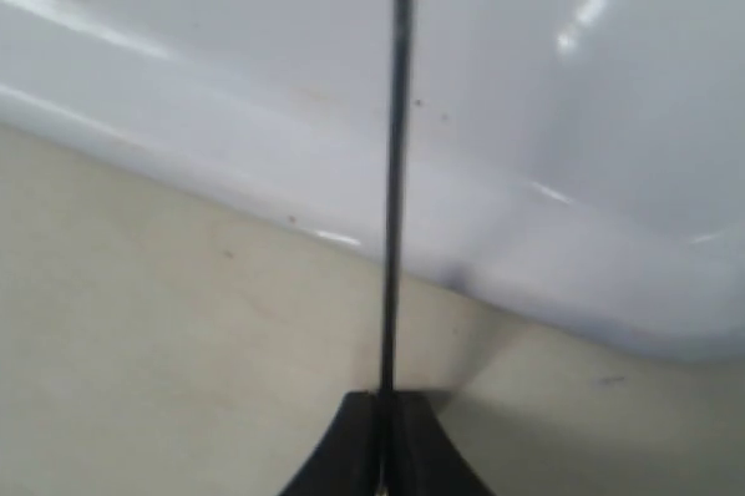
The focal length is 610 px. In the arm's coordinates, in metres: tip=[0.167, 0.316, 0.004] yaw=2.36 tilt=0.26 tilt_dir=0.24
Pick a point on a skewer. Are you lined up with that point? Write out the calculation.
Skewer: at (393, 187)
Spot straight below the gripper: (389, 414)
Offset right in the picture ≈ -0.001 m
Offset up in the picture ≈ 0.052 m
Picture right, in the arm's axes = (cos(yaw), sin(yaw)) = (cos(2.36), sin(2.36)) = (-0.710, 0.704)
Picture up, in the arm's axes = (-sin(yaw), cos(yaw)) = (-0.704, -0.710)
Move = offset right × picture right + offset up × picture up = -0.001 × (-0.710, 0.704) + 0.052 × (-0.704, -0.710) = (-0.036, -0.038) m
Target = tip + move = (0.167, 0.316) + (-0.036, -0.038) = (0.131, 0.278) m
Distance to move = √((-0.036)² + (-0.038)²) = 0.052 m
Lined up (within 0.02 m)? 0.052 ≥ 0.02, so no
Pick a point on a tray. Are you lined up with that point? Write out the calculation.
Tray: at (589, 150)
Spot straight below the gripper: (389, 414)
Offset right in the picture ≈ 0.028 m
Offset up in the picture ≈ 0.059 m
Picture right, in the arm's axes = (cos(yaw), sin(yaw)) = (cos(2.36), sin(2.36)) = (-0.710, 0.704)
Picture up, in the arm's axes = (-sin(yaw), cos(yaw)) = (-0.704, -0.710)
Move = offset right × picture right + offset up × picture up = 0.028 × (-0.710, 0.704) + 0.059 × (-0.704, -0.710) = (-0.061, -0.022) m
Target = tip + move = (0.167, 0.316) + (-0.061, -0.022) = (0.106, 0.294) m
Distance to move = √((-0.061)² + (-0.022)²) = 0.065 m
Lined up (within 0.02 m)? 0.065 ≥ 0.02, so no
